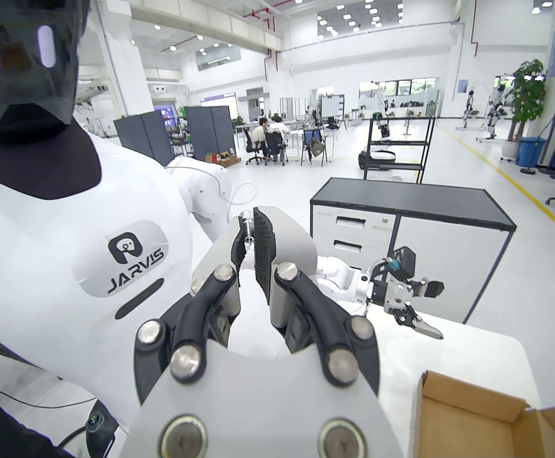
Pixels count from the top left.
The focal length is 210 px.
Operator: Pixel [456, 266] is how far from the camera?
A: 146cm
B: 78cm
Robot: B
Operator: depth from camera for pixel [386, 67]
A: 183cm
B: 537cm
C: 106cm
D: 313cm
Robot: B
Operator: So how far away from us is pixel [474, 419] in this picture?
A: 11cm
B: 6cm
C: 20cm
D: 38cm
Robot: D
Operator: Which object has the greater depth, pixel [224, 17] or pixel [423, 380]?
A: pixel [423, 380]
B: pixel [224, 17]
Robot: B
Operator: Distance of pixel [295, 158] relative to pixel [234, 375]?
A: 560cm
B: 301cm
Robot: A
